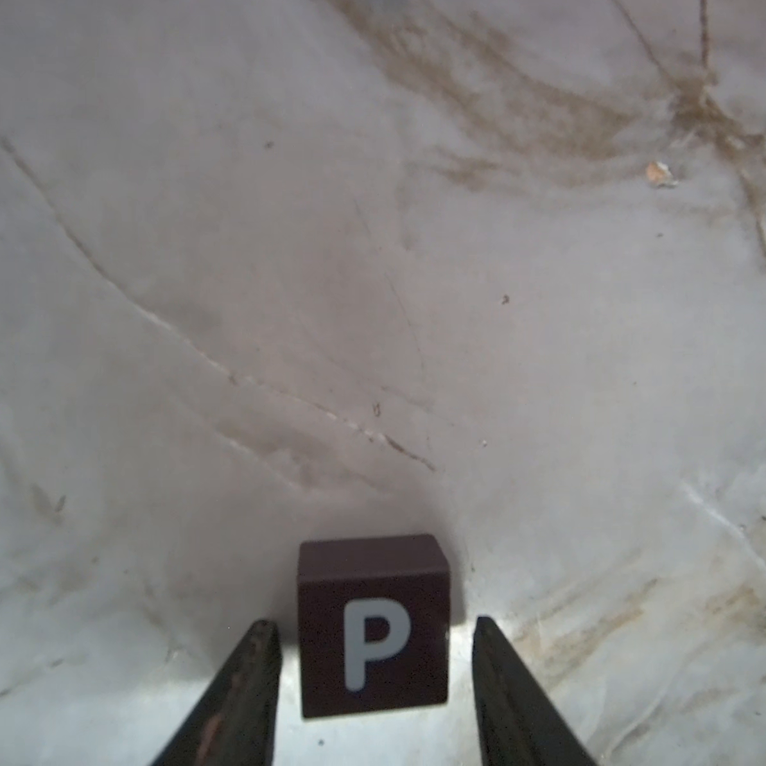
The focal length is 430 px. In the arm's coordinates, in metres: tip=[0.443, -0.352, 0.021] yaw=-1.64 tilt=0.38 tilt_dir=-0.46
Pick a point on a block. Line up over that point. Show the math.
Block: at (374, 585)
Spot straight below the gripper: (378, 638)
Offset right in the image ≈ -0.002 m
Offset up in the image ≈ 0.019 m
Image right, in the arm's axes = (cos(yaw), sin(yaw)) = (cos(-1.64), sin(-1.64)) = (-0.069, -0.998)
Image up, in the arm's axes = (-sin(yaw), cos(yaw)) = (0.998, -0.069)
Move = offset right × image right + offset up × image up = -0.002 × (-0.069, -0.998) + 0.019 × (0.998, -0.069) = (0.019, 0.001) m
Goal = tip + move = (0.443, -0.352) + (0.019, 0.001) = (0.462, -0.351) m
Length of the move = √(0.019² + 0.001²) = 0.019 m
Already lined up (within 0.02 m)? 0.019 < 0.02, so yes
